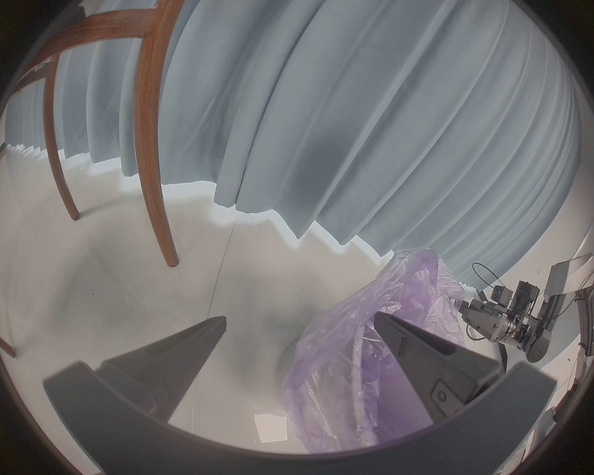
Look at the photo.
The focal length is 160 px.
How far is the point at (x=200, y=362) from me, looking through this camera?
about 6 centimetres

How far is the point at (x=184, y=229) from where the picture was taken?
about 36 centimetres

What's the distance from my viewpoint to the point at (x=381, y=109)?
about 25 centimetres

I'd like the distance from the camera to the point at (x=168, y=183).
about 37 centimetres

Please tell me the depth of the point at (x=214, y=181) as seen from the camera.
about 46 centimetres

